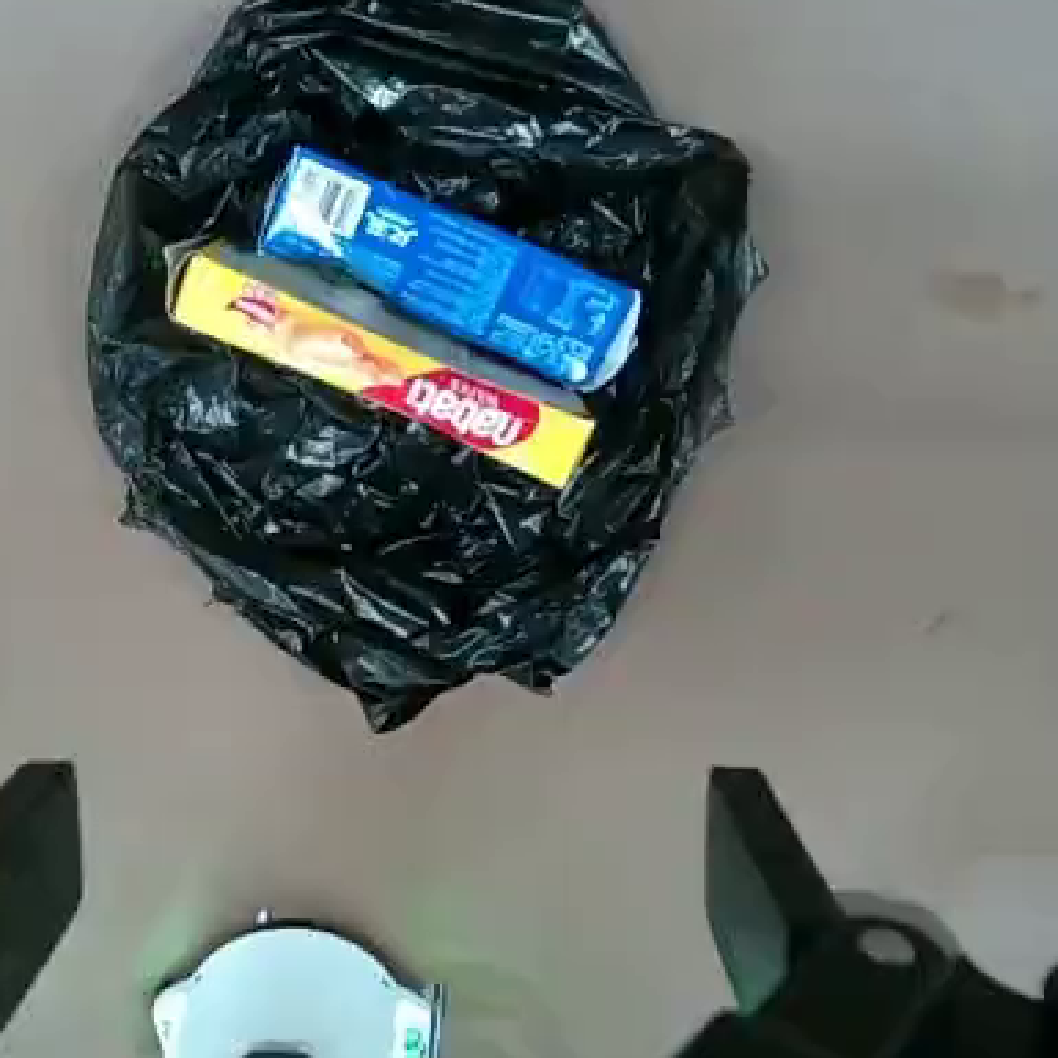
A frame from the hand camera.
Question: Does the width of the blue pack at pixel 446,267 fall short of 0.04 m?
[A] No
[B] Yes
Answer: [A] No

Question: Considering the location of the long yellow-orange pack at pixel 383,372, what displacement along the camera's left/right, up/down and forward/back would the blue pack at pixel 446,267 need to reach it?
[A] 0.028 m left / 0.050 m up / 0.019 m back
[B] 0.028 m right / 0.050 m down / 0.019 m back
[C] 0.028 m left / 0.050 m down / 0.019 m back
[D] 0.028 m right / 0.050 m up / 0.019 m back
Answer: [C] 0.028 m left / 0.050 m down / 0.019 m back

